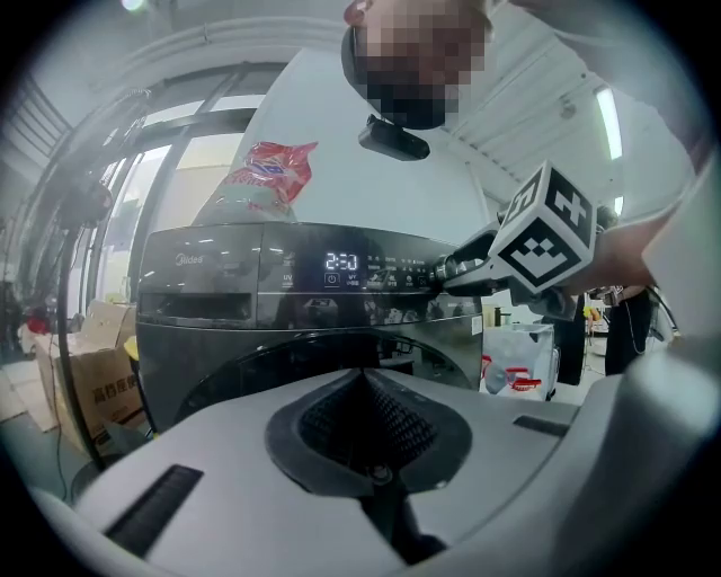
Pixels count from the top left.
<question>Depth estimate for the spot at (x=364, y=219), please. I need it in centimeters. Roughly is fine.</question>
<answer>113 cm</answer>
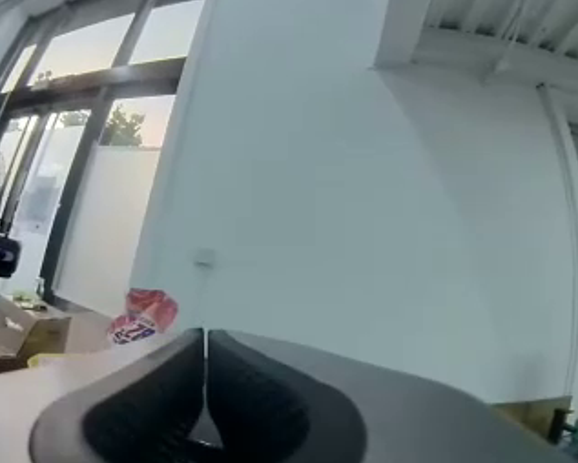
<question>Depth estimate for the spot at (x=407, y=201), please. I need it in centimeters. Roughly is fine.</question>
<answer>138 cm</answer>
